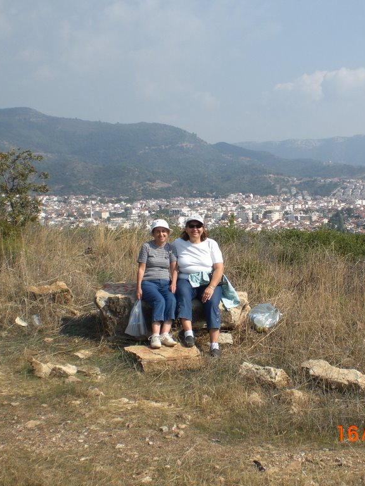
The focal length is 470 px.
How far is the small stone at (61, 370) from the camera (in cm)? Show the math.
Edge pixels: (51, 369), (77, 370)
Actual size: about 23.9 cm
Apparent size = sqrt((77 - 51)^2 + (370 - 369)^2) = 26 px
Depth = focal length * actual size / apparent size = 470 * 23.9 / 26 = 432.0 cm
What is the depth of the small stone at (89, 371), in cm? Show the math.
Edge pixels: (77, 369), (101, 373)
Actual size: about 22.3 cm
Apparent size = sqrt((101 - 77)^2 + (373 - 369)^2) = 24 px
Depth = focal length * actual size / apparent size = 470 * 22.3 / 24 = 436.7 cm
